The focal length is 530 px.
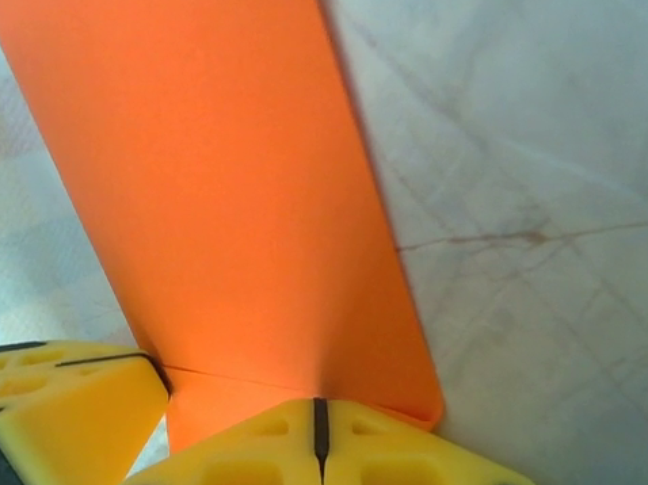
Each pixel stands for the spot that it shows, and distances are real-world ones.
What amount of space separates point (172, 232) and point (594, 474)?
0.082 metres

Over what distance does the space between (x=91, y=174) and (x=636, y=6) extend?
4.43 inches

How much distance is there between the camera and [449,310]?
69mm

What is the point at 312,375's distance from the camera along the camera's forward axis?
94 mm

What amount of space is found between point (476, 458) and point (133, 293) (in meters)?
0.094

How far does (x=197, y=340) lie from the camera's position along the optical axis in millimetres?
119

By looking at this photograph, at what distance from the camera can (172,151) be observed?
0.096 metres

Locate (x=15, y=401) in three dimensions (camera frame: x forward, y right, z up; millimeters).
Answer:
(111, -65, -34)

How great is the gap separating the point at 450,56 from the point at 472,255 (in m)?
0.023

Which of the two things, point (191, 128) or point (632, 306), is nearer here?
point (632, 306)

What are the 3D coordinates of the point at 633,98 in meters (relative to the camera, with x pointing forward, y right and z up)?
(0.046, 0.027, 0.013)

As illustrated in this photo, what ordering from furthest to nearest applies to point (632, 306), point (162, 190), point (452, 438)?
point (162, 190), point (452, 438), point (632, 306)

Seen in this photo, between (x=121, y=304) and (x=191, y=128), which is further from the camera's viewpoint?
(x=121, y=304)

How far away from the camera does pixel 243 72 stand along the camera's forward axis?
76 mm

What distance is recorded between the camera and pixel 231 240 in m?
0.095

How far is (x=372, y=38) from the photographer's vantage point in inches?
2.41

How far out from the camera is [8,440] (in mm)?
105

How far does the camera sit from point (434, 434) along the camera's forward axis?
8.0 centimetres

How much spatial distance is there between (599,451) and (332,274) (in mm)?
40

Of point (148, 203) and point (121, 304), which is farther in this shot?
point (121, 304)

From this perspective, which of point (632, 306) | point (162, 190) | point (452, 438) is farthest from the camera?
point (162, 190)

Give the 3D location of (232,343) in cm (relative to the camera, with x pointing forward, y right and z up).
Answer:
(10.8, -1.9, -2.0)

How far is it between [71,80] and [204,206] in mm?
46
